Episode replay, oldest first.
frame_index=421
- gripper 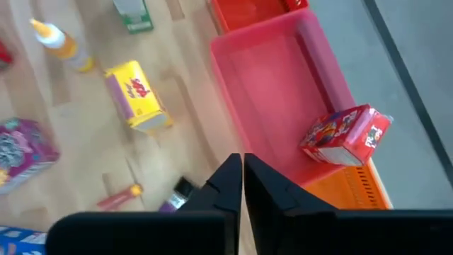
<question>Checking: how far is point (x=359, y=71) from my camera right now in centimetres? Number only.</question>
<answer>142.7</answer>
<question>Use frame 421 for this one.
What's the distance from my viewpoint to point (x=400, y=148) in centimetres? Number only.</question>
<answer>138.0</answer>
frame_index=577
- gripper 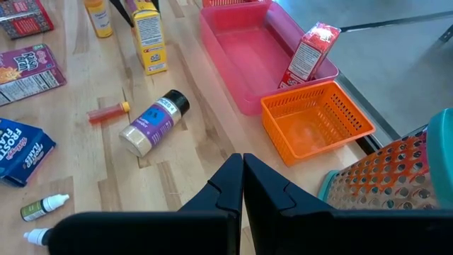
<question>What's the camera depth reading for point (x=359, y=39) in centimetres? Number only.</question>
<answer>219.6</answer>
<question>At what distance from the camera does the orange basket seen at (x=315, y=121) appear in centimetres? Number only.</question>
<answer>42.1</answer>
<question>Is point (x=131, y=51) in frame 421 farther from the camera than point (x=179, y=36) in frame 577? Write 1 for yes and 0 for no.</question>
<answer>0</answer>
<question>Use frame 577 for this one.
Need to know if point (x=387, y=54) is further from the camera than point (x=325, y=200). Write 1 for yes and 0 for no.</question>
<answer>1</answer>
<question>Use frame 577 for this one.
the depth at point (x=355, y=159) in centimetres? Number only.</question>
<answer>38.2</answer>
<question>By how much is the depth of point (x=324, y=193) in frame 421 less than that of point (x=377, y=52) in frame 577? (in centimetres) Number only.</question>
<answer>169.9</answer>
